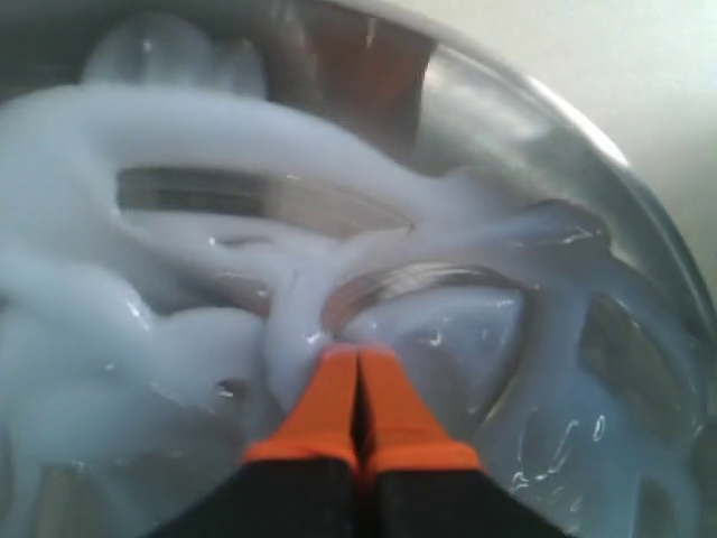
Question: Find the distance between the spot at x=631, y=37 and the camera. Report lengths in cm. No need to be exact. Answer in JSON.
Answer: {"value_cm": 12}

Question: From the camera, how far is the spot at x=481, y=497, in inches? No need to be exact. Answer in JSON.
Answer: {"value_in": 3}

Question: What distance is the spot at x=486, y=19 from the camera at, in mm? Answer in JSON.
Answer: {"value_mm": 114}

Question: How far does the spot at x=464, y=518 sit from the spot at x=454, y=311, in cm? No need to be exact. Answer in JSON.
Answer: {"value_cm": 6}

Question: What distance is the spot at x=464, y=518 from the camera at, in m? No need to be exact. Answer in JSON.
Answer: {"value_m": 0.06}

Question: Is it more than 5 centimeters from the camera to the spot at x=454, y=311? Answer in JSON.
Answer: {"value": true}

